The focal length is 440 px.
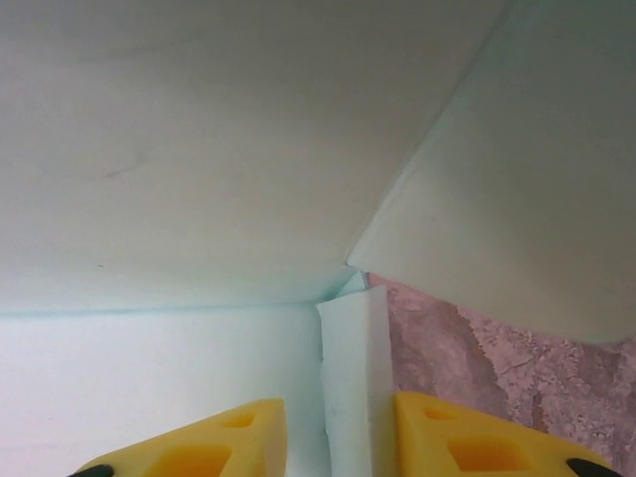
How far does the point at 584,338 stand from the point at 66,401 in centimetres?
15.2

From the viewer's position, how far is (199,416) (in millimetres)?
121

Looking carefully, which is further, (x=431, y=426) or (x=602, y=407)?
(x=602, y=407)

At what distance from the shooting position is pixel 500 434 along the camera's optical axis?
0.228ft

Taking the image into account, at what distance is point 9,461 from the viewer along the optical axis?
0.118 meters

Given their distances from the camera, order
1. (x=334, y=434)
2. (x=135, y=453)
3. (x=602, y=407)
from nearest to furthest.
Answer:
1. (x=135, y=453)
2. (x=334, y=434)
3. (x=602, y=407)

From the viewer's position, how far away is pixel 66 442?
0.119 m

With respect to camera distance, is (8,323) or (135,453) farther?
(8,323)

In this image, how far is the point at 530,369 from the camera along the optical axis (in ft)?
0.431

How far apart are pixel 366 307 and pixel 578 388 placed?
0.285 feet

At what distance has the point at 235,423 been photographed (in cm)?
7.9

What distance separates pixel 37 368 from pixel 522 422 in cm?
13.9

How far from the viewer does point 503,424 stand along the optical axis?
0.239 ft

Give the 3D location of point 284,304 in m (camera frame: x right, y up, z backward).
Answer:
(-0.009, -0.019, -0.126)

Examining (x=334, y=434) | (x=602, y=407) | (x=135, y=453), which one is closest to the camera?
(x=135, y=453)

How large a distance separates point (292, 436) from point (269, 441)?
0.052 meters

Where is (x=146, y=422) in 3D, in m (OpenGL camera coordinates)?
(-0.047, -0.050, -0.120)

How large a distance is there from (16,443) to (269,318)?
7.4 cm

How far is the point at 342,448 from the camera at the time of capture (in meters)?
0.104

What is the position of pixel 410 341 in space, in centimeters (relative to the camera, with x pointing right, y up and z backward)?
(2.8, -3.1, -13.0)

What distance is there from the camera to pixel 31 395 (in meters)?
0.119

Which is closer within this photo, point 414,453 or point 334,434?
point 414,453
